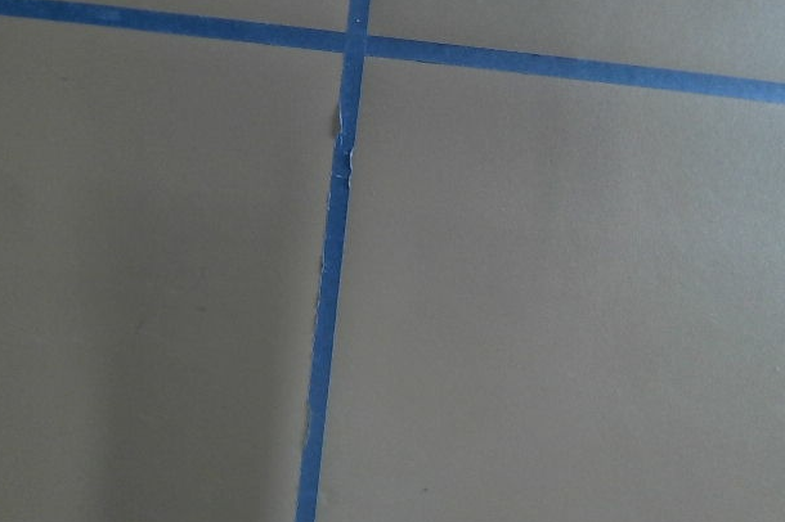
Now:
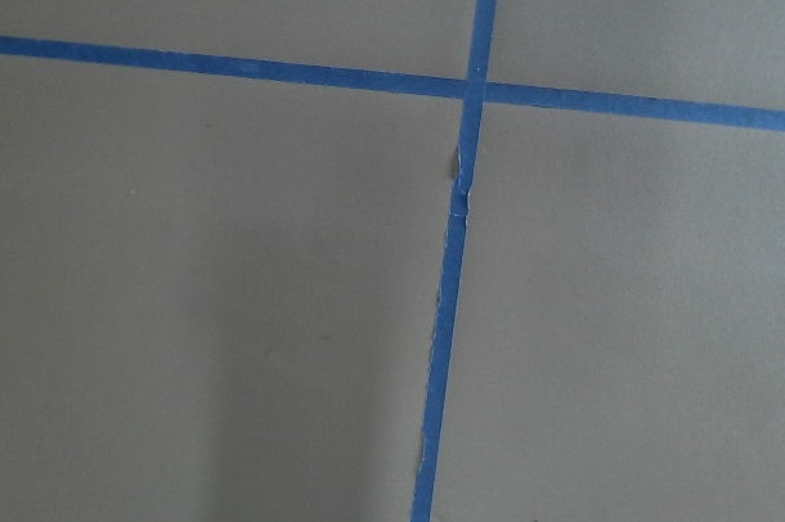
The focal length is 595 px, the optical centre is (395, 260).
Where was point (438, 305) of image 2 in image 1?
[321, 271]
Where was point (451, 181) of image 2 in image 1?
[332, 141]
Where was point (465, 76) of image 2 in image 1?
[344, 28]
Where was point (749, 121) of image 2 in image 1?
[631, 79]
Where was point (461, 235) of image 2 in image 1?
[344, 198]
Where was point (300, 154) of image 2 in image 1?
[168, 111]
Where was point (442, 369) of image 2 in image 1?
[327, 338]
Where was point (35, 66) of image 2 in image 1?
out of view
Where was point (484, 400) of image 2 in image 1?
[371, 368]
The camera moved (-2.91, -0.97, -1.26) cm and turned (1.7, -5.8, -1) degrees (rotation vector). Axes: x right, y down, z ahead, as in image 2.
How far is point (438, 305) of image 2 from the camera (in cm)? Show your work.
In image 1: (321, 271)
Lens distortion: small
Without the rotation = (321, 271) rotated by (-1.7, 5.8, 1) degrees = (381, 288)
Parallax in x = 381 − 438 = -57 px
Pixels from centre = 381 − 395 = -14 px
Depth = (focal length × move right − pixels from centre × move ahead) ÷ parallax = (595 × (-2.91) − (-14) × (-1.26)) ÷ (-57) = (-1731.45 − 17.64) ÷ (-57) = -1749.09 ÷ (-57) = 30.7 cm
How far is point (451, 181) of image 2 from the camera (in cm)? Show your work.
In image 1: (332, 141)
Lens distortion: small
Without the rotation = (332, 141) rotated by (-1.7, 5.8, 1) degrees = (395, 159)
Parallax in x = 395 − 451 = -56 px
Pixels from centre = 395 − 395 = 0 px
Depth = (focal length × move right − pixels from centre × move ahead) ÷ parallax = (595 × (-2.91) − 0 × (-1.26)) ÷ (-56) = (-1731.45 − 0) ÷ (-56) = -1731.45 ÷ (-56) = 30.9 cm
